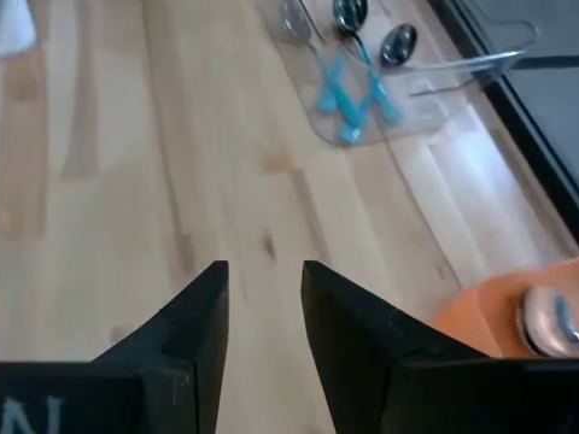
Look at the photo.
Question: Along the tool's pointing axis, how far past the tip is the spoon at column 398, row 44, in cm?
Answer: around 36.1 centimeters

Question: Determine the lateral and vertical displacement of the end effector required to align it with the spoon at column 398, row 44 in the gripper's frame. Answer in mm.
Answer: 163 millimeters to the right, then 79 millimeters up

